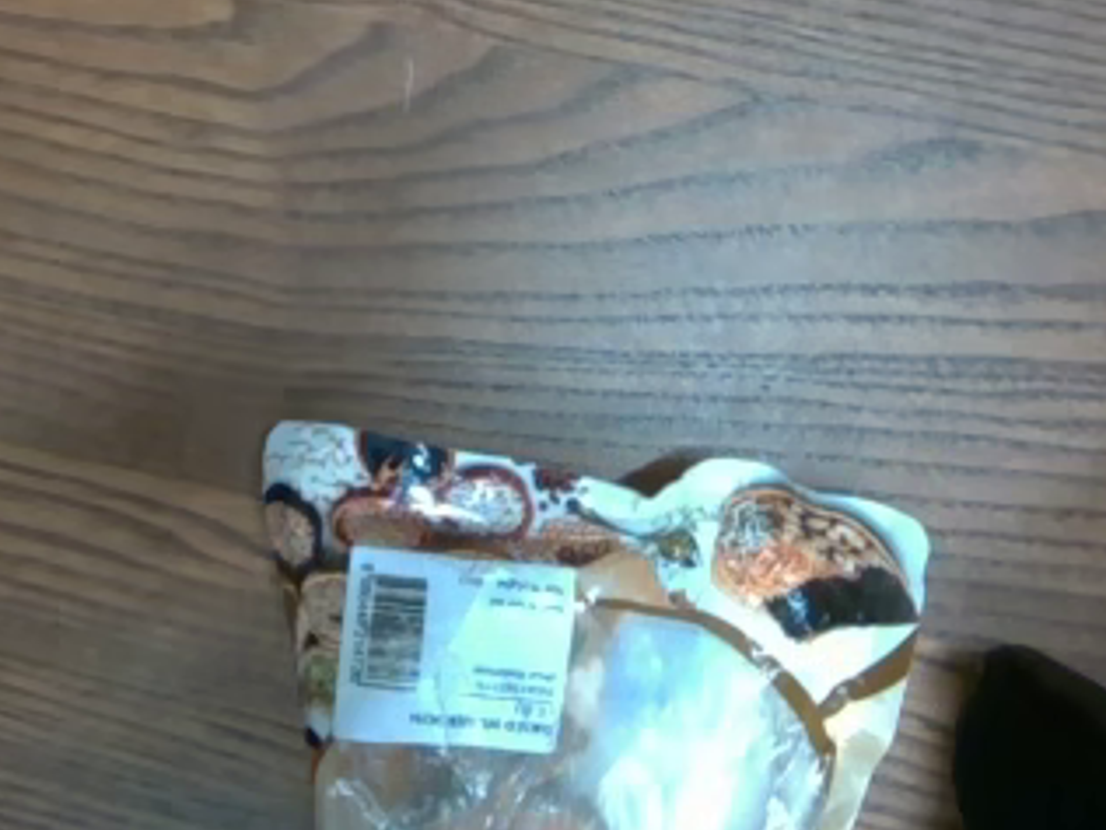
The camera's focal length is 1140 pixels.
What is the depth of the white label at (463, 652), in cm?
23.8
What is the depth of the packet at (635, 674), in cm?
25.6
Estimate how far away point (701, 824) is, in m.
0.250
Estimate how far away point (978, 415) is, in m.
0.269
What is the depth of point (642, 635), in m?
0.252
